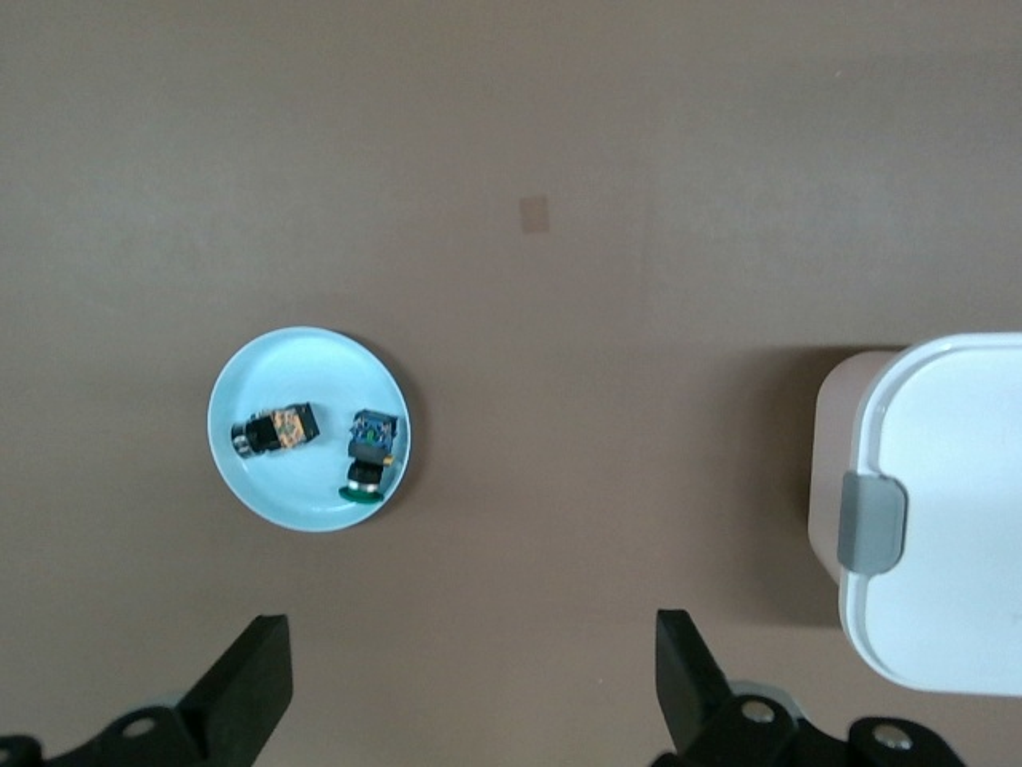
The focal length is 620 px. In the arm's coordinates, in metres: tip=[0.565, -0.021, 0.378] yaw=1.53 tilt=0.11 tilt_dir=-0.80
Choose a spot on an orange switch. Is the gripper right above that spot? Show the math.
Orange switch: pixel (277, 433)
Going straight down, the gripper lands at: (538, 387)
Gap right in the image: about -0.226 m
Gap up in the image: about -0.035 m
Image right, in the arm's axes = (cos(yaw), sin(yaw)) = (cos(1.53), sin(1.53)) = (0.041, 0.999)
Image up, in the arm's axes = (-sin(yaw), cos(yaw)) = (-0.999, 0.041)
Move = gap right * image right + gap up * image up = -0.226 * (0.041, 0.999) + (-0.035) * (-0.999, 0.041) = (0.026, -0.227) m
New position = tip + move = (0.565, -0.021) + (0.026, -0.227) = (0.591, -0.248) m
Distance to move = sqrt(0.026^2 + (-0.227)^2) = 0.228 m
Lined up (within 0.02 m)? 0.228 >= 0.02, so no
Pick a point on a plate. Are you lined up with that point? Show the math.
Plate: pixel (304, 363)
Going straight down, the gripper lands at: (538, 387)
Gap right in the image: about -0.208 m
Gap up in the image: about 0.023 m
Image right, in the arm's axes = (cos(yaw), sin(yaw)) = (cos(1.53), sin(1.53)) = (0.041, 0.999)
Image up, in the arm's axes = (-sin(yaw), cos(yaw)) = (-0.999, 0.041)
Move = gap right * image right + gap up * image up = -0.208 * (0.041, 0.999) + 0.023 * (-0.999, 0.041) = (-0.032, -0.207) m
New position = tip + move = (0.565, -0.021) + (-0.032, -0.207) = (0.533, -0.228) m
Distance to move = sqrt((-0.032)^2 + (-0.207)^2) = 0.209 m
Lined up (within 0.02 m)? 0.209 >= 0.02, so no
